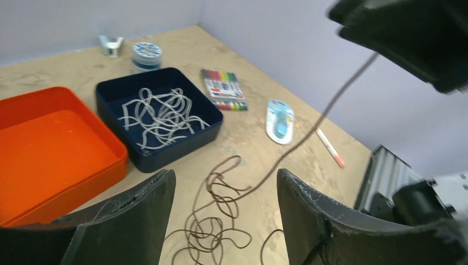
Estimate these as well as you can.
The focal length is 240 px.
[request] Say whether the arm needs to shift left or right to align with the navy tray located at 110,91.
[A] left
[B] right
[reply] [A]
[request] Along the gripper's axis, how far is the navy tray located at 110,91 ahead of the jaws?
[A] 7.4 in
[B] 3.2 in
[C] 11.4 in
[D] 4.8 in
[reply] [C]
